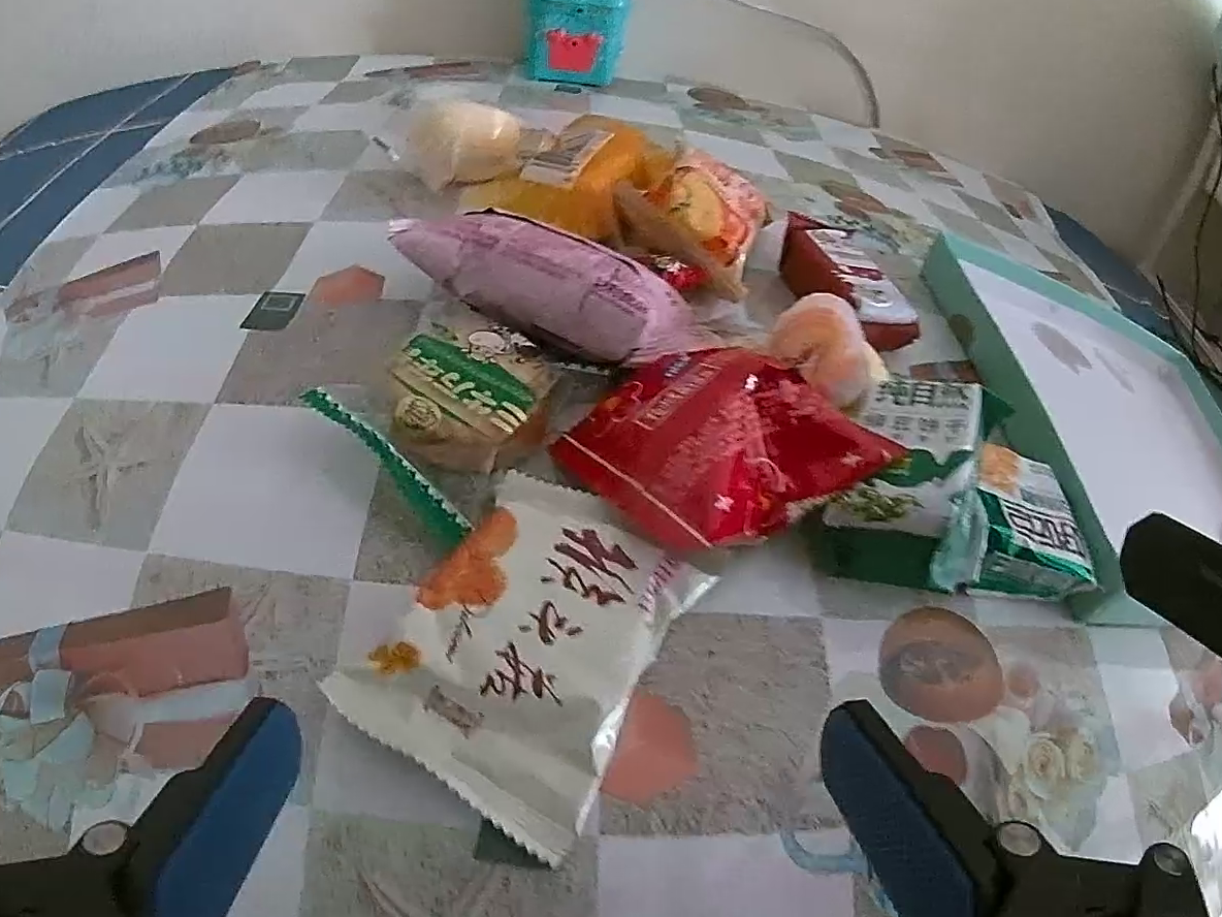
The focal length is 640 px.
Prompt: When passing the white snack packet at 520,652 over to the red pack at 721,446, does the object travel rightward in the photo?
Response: yes

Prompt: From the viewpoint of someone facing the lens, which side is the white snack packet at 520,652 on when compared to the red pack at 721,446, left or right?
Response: right

